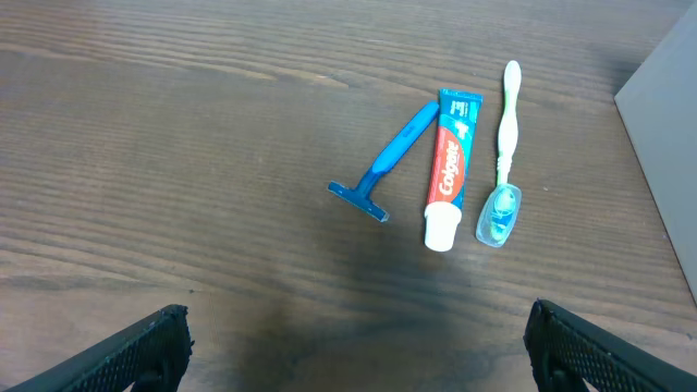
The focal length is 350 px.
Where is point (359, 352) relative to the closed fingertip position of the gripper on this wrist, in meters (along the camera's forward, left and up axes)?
(0.088, -0.006, -0.047)

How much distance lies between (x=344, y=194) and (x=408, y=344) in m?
0.10

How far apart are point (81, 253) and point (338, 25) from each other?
28.3cm

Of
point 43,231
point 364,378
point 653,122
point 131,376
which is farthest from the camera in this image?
point 653,122

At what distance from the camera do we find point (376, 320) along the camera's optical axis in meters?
0.19

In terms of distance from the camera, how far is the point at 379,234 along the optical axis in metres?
0.22

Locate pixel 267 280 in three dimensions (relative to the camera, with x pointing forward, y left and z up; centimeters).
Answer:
(20.2, 4.8, -4.8)

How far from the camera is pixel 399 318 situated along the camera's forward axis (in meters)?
0.19

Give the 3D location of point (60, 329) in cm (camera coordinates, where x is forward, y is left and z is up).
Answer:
(18.4, 15.3, -7.0)

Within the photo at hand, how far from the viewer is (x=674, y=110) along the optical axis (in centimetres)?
22.9

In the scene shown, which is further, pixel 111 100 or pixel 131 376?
pixel 111 100

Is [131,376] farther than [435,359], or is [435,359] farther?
[435,359]

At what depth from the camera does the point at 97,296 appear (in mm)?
193

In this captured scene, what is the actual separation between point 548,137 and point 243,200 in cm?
23.1

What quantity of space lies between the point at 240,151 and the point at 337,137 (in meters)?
0.07

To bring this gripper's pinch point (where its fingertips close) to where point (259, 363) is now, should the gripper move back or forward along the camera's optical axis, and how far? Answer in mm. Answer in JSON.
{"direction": "forward", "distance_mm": 84}

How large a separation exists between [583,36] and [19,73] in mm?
513

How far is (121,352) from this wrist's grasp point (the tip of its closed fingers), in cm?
5.2

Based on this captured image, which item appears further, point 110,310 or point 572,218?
point 572,218

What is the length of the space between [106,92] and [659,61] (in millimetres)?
415

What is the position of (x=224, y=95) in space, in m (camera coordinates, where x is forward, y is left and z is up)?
(0.284, 0.102, 0.082)

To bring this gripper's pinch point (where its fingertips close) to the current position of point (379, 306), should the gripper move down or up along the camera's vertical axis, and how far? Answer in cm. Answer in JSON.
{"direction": "down", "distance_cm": 2.7}

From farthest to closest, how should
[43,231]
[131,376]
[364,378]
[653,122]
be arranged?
[653,122] → [43,231] → [364,378] → [131,376]

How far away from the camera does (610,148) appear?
26.7 cm

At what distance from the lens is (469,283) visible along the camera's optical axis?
205 mm

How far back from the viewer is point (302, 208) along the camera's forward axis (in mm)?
229

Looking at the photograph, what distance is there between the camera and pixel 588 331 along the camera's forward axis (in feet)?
0.24
